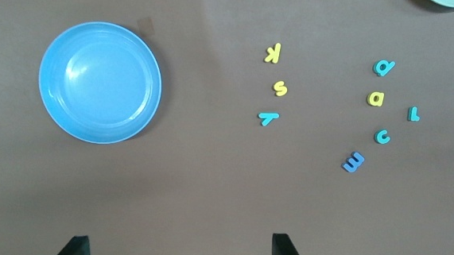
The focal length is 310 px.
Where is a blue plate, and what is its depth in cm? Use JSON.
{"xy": [99, 75], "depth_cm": 51.6}
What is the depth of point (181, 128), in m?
0.544
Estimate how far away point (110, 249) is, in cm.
58.0
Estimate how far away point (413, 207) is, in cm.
59.0
